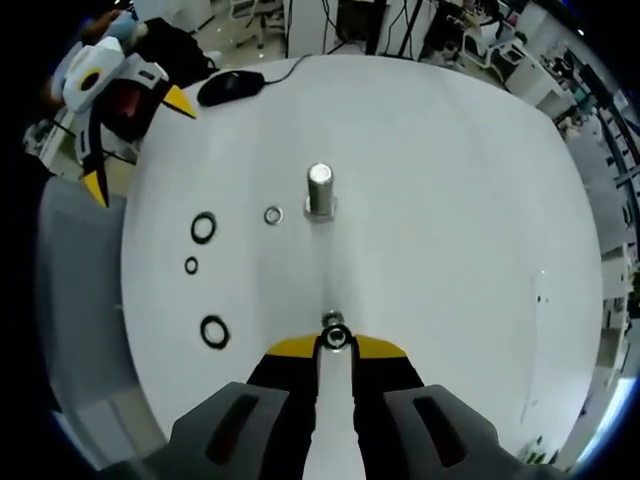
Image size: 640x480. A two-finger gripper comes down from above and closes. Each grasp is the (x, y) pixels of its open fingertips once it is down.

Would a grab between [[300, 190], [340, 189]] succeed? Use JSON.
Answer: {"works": true}

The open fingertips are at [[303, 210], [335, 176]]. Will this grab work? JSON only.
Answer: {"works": true}

